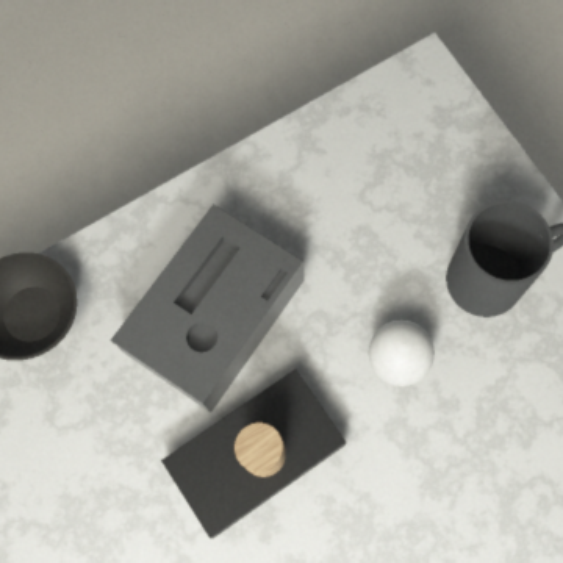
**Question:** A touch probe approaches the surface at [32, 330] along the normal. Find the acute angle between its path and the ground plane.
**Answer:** Roughly 90°.

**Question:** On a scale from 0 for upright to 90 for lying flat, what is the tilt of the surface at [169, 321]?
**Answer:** Roughly 90°.

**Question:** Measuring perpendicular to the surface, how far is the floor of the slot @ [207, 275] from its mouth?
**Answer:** Roughly 1.3cm.

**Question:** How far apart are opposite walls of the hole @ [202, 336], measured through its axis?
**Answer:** Roughly 2.8cm.

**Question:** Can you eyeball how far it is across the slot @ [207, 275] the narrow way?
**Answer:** Roughly 2.0cm.

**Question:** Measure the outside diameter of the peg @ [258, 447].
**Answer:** Roughly 3.8cm.

